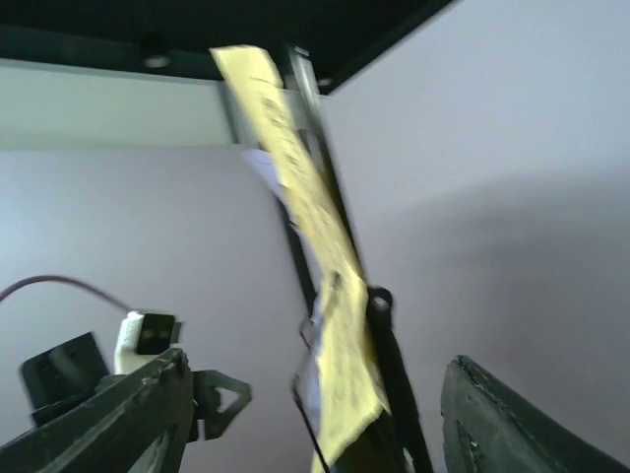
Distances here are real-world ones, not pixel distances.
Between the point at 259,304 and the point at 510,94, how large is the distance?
0.736 meters

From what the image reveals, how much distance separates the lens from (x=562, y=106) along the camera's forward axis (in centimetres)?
60.0

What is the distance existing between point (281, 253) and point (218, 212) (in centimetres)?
21.2

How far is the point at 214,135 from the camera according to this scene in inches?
44.77

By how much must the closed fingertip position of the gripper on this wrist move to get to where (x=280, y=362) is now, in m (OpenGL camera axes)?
(-0.093, -0.304, -0.921)

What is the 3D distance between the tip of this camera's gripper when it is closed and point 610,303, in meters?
0.667

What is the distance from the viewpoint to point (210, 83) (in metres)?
1.181

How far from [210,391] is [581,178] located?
2.002 feet

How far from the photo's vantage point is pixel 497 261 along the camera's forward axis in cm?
71.1

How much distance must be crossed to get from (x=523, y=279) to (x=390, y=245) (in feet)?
0.993

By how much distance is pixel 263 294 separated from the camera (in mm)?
1028

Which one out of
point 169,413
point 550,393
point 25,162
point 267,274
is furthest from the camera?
point 267,274

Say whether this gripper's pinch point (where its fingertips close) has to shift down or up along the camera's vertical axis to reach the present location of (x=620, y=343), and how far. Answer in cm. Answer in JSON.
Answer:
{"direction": "down", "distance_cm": 13.2}

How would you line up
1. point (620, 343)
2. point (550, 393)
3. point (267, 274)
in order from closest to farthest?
1. point (620, 343)
2. point (550, 393)
3. point (267, 274)

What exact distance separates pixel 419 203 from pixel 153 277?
2.010 feet

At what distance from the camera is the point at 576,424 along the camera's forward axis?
0.641 m

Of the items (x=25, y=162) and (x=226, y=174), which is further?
(x=226, y=174)

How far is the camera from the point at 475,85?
70.3 centimetres

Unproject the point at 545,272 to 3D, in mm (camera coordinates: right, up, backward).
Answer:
(392, -64, -648)

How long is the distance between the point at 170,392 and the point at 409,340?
0.880m

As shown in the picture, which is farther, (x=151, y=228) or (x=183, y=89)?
(x=183, y=89)

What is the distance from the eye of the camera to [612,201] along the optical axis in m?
0.564

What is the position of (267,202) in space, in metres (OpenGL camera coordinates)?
(-0.136, 0.092, -1.108)

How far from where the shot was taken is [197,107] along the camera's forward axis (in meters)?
1.128

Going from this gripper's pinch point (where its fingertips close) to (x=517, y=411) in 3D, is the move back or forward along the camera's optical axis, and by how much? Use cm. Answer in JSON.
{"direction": "back", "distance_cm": 3.0}

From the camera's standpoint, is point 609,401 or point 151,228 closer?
point 609,401

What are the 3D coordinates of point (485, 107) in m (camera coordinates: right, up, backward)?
(0.310, 0.230, -0.694)
